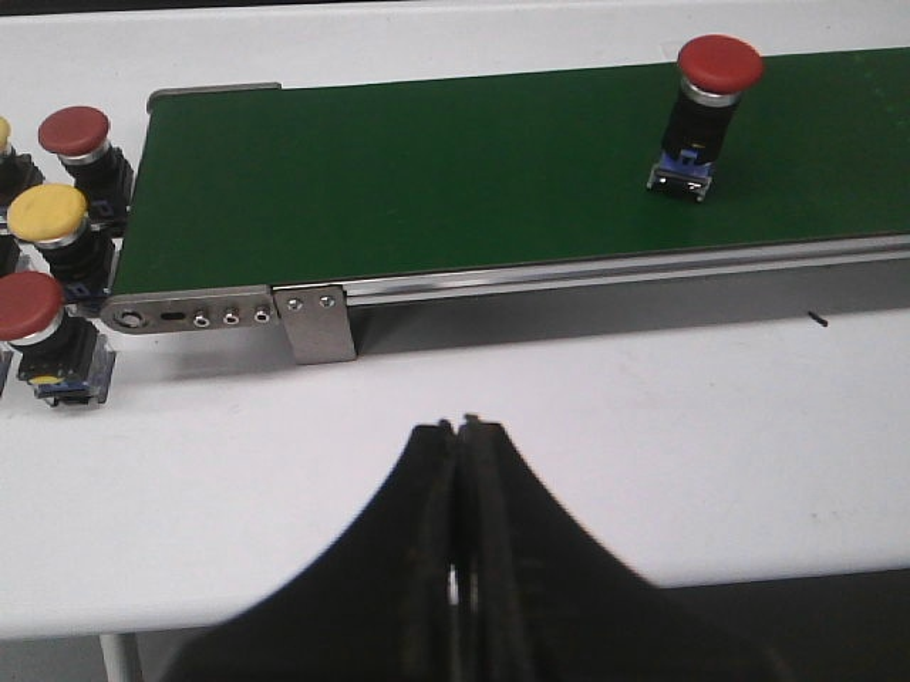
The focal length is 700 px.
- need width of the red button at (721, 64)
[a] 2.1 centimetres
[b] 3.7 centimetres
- [b]
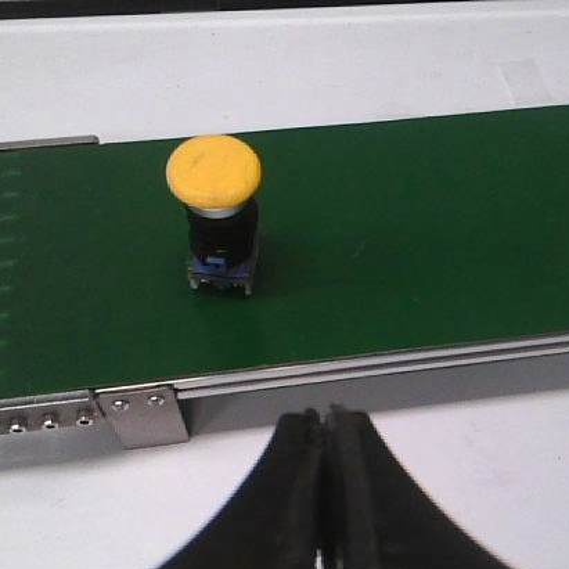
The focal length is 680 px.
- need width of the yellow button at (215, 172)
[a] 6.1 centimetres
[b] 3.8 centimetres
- [b]
